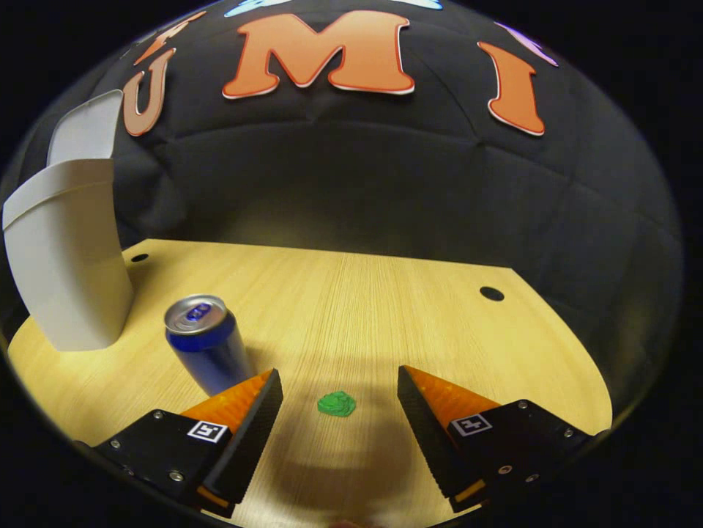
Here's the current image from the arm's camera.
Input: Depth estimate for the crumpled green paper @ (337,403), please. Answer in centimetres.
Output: around 18.1cm
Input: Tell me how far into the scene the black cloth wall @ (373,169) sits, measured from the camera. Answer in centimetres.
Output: around 39.4cm
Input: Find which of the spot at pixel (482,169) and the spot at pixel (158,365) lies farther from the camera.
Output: the spot at pixel (482,169)
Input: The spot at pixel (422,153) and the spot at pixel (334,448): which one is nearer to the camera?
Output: the spot at pixel (334,448)
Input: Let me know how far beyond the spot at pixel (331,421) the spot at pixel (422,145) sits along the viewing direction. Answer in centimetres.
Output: around 19.0cm
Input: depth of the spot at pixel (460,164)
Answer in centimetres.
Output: around 37.2cm
